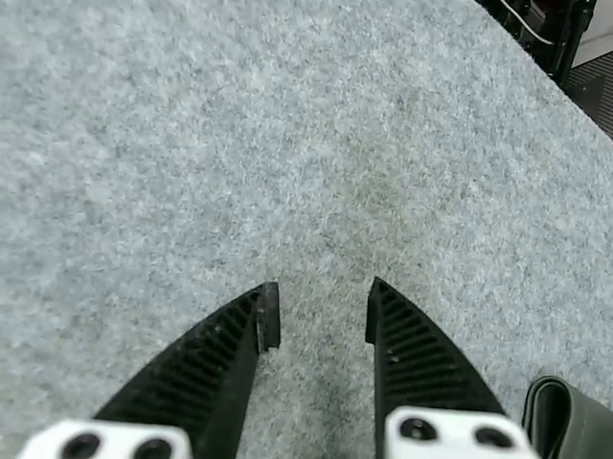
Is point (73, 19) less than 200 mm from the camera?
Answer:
yes
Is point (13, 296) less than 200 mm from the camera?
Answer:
yes
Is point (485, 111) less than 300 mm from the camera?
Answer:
yes
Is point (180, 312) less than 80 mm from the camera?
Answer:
no
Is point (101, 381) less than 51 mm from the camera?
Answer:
no
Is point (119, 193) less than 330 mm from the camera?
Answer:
yes
